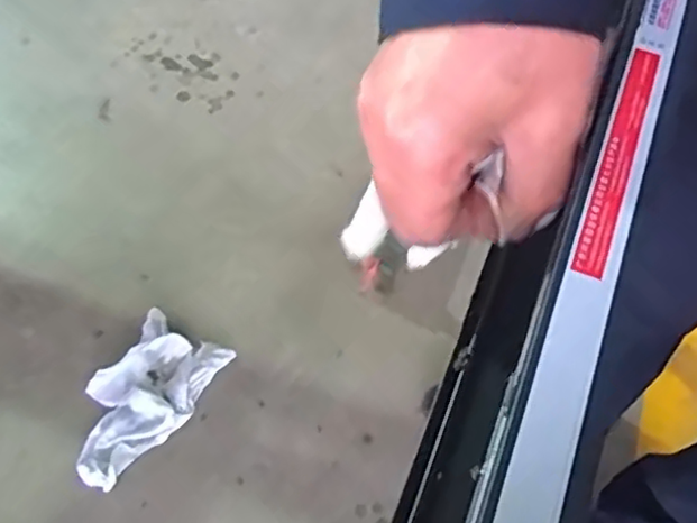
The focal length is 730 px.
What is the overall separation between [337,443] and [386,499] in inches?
4.24

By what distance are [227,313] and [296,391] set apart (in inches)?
7.03

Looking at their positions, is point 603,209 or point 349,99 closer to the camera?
point 603,209

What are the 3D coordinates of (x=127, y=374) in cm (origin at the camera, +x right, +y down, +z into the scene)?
(-33.4, 17.1, 110.3)

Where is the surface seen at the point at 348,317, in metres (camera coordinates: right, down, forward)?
(0.000, 0.091, 1.195)

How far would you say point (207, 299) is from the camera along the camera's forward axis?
1200 mm

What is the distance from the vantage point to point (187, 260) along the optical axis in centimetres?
124.0

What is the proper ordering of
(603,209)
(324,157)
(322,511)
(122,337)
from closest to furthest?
(603,209), (322,511), (122,337), (324,157)

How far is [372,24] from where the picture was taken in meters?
1.46

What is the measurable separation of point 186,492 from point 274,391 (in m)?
0.19

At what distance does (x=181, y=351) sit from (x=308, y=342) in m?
0.20

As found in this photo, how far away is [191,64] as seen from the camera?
149.2 centimetres

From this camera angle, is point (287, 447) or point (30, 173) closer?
point (287, 447)

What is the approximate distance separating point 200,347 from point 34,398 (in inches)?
10.48

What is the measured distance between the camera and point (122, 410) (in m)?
1.08

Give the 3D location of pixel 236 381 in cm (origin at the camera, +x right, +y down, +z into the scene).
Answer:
(-17.3, 18.4, 112.1)

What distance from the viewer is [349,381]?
1127 mm

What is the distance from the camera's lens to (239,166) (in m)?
1.35

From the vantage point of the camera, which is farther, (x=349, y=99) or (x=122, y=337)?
(x=349, y=99)

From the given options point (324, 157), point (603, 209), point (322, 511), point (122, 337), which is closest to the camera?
point (603, 209)

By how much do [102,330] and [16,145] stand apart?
0.48 m

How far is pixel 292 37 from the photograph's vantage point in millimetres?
1496

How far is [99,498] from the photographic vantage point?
1.03 m
